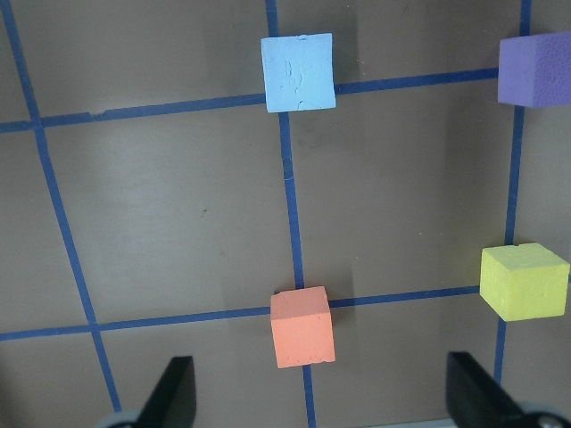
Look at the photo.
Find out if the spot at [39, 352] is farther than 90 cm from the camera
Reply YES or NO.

NO

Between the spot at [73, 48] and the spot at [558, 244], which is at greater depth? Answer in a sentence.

Comparing the spot at [73, 48] with the spot at [558, 244], the object at greater depth is the spot at [558, 244].

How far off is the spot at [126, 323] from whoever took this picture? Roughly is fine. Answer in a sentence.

As far as I can tell, the spot at [126, 323] is 48 cm from the camera.

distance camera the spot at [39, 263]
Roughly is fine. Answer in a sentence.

The camera depth at the spot at [39, 263] is 46 cm.

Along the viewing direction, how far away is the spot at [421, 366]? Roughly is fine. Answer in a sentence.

The distance between the lens and the spot at [421, 366] is 51 cm.

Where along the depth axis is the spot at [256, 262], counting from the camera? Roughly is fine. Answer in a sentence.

The depth of the spot at [256, 262] is 46 cm.

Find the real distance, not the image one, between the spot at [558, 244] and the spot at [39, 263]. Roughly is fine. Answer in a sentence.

Going straight from the spot at [558, 244] to the spot at [39, 263] covers 58 cm.

